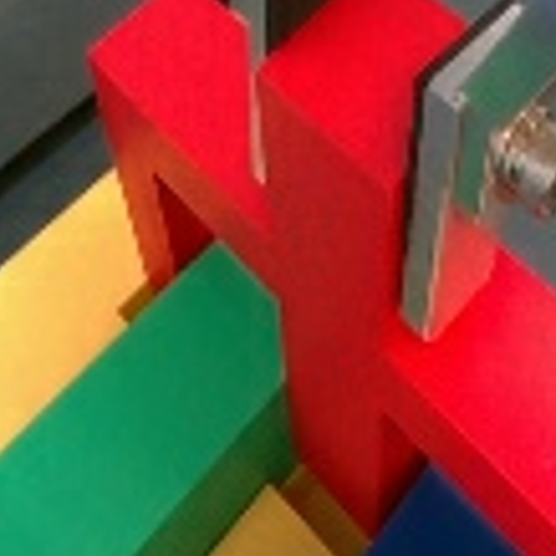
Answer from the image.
nearest pick (the spot at pixel (x=58, y=58), the spot at pixel (x=334, y=73)):
spot at pixel (x=334, y=73)
greater camera distance (the spot at pixel (x=17, y=28), the spot at pixel (x=196, y=543)):
spot at pixel (x=17, y=28)
the spot at pixel (x=344, y=553) vs the spot at pixel (x=466, y=380) farther:
spot at pixel (x=344, y=553)
camera range to the spot at pixel (x=425, y=497) (centimeters):
17
the spot at pixel (x=344, y=553) to the spot at pixel (x=466, y=380) straight line (centimeters):
9
the spot at pixel (x=425, y=497) to the spot at pixel (x=334, y=73) straight line (centimeters):
7
